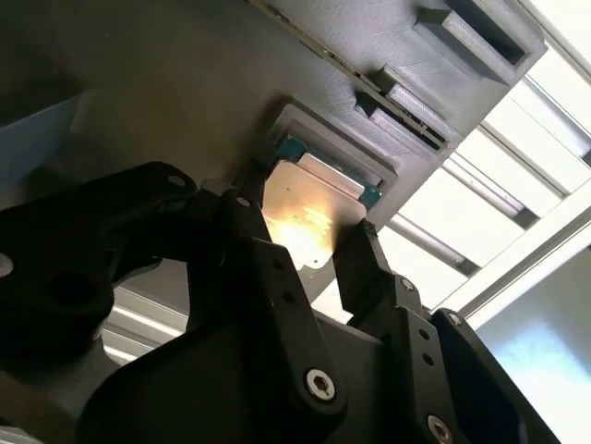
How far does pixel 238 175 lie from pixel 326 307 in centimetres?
10.2

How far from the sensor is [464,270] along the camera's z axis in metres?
0.211

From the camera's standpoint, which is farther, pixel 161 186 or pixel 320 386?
pixel 161 186

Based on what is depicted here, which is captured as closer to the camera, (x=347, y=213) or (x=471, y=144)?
(x=347, y=213)

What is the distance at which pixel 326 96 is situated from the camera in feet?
0.490

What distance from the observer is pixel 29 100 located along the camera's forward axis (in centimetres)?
12.4

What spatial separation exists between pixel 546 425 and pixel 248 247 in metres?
0.081

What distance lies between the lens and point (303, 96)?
149 mm

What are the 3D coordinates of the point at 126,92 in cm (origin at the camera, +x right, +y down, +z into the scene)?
(-6.9, -5.2, 14.7)

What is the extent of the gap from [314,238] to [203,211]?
5.6 centimetres

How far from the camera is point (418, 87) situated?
0.482 ft

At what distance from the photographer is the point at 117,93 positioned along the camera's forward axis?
14.7 cm

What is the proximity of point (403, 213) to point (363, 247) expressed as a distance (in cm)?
5.8

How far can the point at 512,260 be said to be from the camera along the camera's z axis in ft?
0.672

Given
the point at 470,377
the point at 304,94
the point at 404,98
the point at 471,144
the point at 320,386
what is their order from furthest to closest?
the point at 471,144, the point at 304,94, the point at 404,98, the point at 470,377, the point at 320,386

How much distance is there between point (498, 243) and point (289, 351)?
0.176 m

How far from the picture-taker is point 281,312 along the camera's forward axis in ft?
0.241

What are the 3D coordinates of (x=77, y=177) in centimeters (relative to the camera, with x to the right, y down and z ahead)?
(-10.0, -2.0, 16.6)

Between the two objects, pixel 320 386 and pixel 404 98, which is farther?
pixel 404 98

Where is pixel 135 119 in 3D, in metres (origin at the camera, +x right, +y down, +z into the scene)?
(-0.067, -0.043, 0.153)

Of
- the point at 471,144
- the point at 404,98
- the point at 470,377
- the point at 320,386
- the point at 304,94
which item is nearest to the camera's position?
the point at 320,386

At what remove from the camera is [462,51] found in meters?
0.128

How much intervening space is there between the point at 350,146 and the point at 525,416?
10.6 cm
